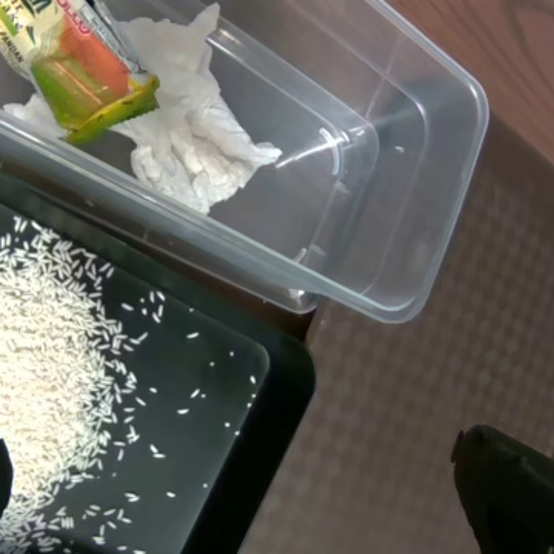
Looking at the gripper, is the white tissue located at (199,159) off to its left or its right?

left

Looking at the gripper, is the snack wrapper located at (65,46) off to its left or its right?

left

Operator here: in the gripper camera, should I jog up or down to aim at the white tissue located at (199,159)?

up

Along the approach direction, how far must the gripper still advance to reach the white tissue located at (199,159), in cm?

19.9

